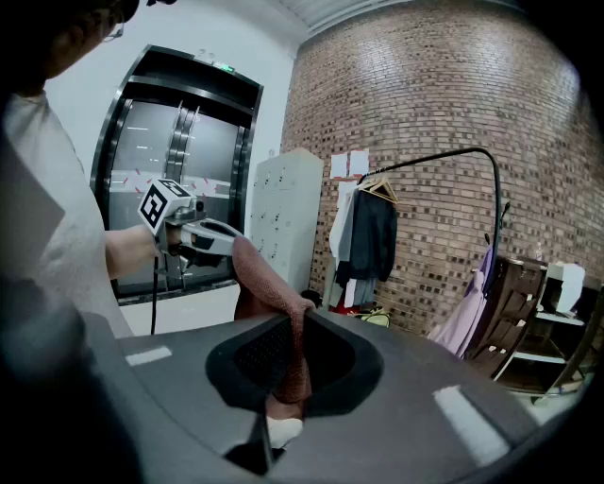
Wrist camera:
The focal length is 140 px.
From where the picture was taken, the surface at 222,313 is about 1.54 meters away.
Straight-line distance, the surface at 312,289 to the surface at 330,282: 0.60 meters.
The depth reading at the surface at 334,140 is 1.56 meters.
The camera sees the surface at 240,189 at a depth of 2.01 meters.
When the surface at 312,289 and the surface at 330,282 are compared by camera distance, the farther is the surface at 312,289.
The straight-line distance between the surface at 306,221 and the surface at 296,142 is 1.38 meters.
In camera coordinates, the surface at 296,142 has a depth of 2.00 meters.
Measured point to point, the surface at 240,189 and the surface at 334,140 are 1.51 meters apart.
